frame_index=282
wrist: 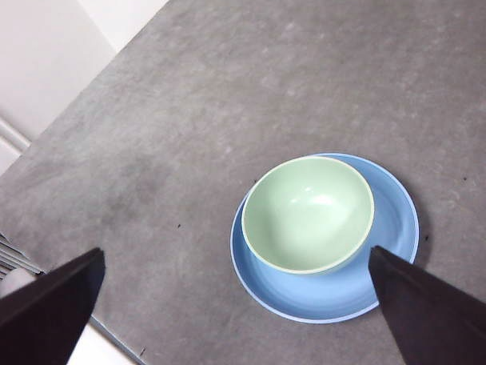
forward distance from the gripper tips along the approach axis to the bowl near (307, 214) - 10.7 inches
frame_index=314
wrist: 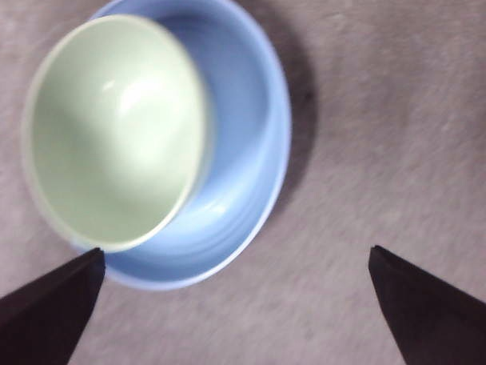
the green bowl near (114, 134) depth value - 11.0 inches
